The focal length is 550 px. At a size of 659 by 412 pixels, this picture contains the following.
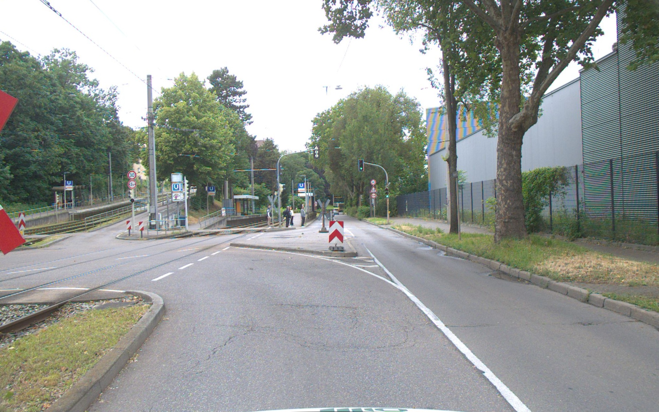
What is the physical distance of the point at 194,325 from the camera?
7.37m

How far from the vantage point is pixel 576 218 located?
20.4 m

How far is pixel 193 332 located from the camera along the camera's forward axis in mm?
6984

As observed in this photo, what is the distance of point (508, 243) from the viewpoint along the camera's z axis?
51.7 feet

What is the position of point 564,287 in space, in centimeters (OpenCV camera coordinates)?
(445, 157, 1072)

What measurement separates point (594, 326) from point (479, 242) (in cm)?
1213

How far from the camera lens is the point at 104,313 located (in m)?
8.09

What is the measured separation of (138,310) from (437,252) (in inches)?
552

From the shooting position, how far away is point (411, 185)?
76592 millimetres

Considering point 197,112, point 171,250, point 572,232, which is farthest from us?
point 197,112

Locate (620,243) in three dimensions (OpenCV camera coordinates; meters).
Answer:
(8.87, 1.20, 17.22)

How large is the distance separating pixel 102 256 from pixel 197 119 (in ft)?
116

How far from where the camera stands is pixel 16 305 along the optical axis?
9.52 m

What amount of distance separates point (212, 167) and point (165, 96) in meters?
8.11

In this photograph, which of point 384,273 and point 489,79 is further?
point 489,79

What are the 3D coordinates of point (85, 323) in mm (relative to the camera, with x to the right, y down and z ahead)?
(-3241, 1500, 7215)

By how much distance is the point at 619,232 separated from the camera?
17502mm

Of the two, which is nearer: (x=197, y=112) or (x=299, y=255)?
(x=299, y=255)

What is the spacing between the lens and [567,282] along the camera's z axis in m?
11.1

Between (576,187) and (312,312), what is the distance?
15.4 meters

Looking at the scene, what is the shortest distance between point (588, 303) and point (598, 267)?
2410 mm

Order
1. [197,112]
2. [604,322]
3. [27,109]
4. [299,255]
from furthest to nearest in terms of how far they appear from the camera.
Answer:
[27,109]
[197,112]
[299,255]
[604,322]

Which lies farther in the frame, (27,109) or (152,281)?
(27,109)
